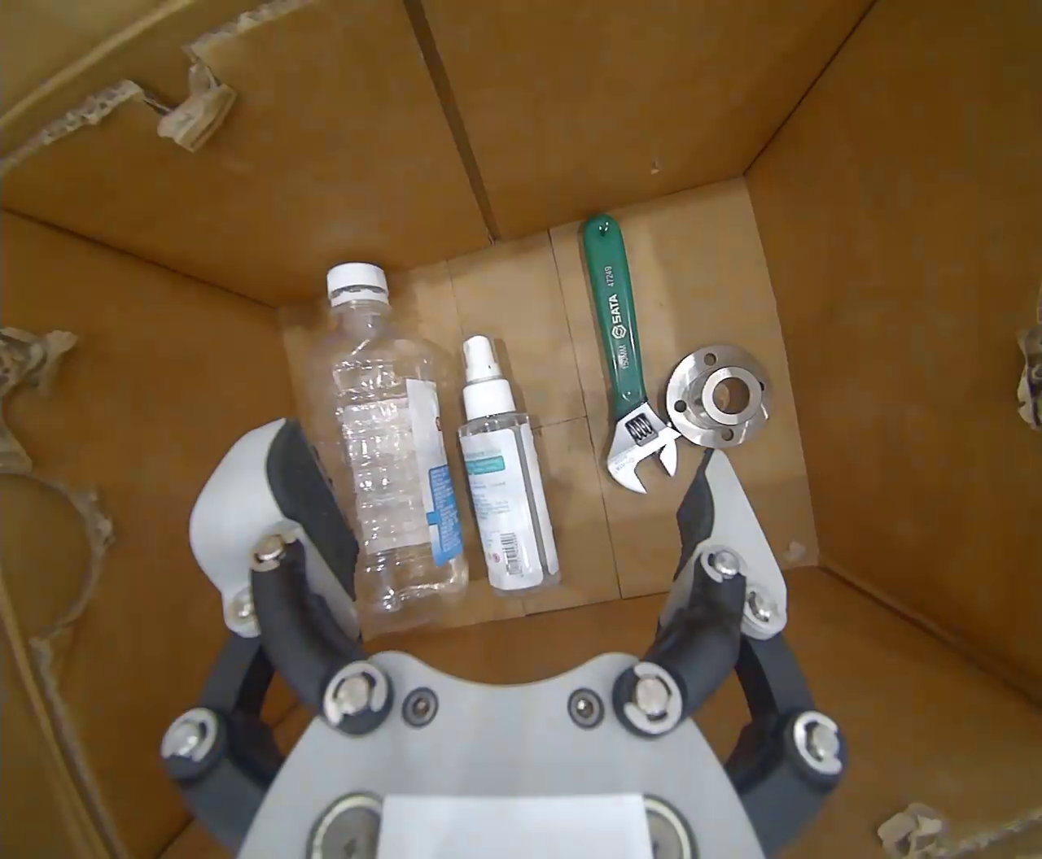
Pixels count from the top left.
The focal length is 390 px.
The true width of the spray bottle is 3.7 cm.
The z-distance from the camera to the metal flange is 21.7 cm.
distance from the green-handled wrench seen at (622, 358) to the metal flange seen at (716, 397) is roughly 5.9 cm
The z-distance from the camera to the spray bottle is 19.6 cm.
